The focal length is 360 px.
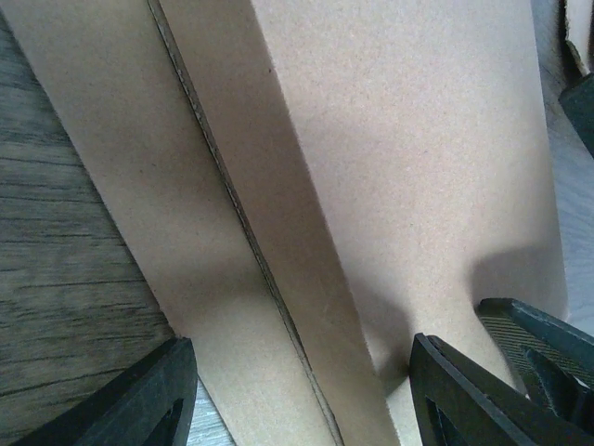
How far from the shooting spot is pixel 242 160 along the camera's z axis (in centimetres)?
8.9

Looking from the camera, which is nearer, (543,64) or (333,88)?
(333,88)

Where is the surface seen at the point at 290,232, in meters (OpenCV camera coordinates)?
(-0.003, 0.002, 0.089)

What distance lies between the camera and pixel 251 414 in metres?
0.112

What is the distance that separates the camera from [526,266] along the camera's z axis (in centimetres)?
13.4

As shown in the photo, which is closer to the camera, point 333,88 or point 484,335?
point 333,88

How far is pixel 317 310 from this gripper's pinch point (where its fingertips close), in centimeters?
1.3

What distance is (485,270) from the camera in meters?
0.118

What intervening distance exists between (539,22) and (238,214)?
9.13 inches

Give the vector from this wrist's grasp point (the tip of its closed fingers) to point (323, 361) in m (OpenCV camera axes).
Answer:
(0.006, 0.006, 0.013)

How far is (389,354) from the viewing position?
8.9cm

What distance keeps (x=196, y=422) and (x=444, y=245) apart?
87 mm

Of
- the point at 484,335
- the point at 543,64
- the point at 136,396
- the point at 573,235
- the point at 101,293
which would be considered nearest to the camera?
the point at 136,396

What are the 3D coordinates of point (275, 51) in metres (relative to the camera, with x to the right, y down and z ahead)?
(-0.005, -0.034, 0.070)

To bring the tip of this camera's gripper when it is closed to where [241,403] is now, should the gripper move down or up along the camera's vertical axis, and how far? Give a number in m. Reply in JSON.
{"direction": "down", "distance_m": 0.019}

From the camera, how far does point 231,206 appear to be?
0.339ft

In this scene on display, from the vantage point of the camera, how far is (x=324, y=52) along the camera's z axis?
78 millimetres

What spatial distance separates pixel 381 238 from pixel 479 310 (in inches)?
1.91

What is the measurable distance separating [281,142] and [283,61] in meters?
0.016

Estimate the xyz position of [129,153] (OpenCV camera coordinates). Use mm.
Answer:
(-41, -17, 87)

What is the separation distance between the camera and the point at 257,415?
11.3 centimetres

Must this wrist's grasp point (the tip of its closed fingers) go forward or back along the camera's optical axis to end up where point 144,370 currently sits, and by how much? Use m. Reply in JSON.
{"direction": "back", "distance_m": 0.023}

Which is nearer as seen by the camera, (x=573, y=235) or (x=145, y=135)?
(x=145, y=135)

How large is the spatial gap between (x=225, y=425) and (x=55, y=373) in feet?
0.162

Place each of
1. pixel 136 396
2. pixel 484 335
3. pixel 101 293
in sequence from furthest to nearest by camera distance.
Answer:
pixel 484 335 → pixel 101 293 → pixel 136 396

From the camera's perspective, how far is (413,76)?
0.314ft

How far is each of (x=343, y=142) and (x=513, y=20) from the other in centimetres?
9.5
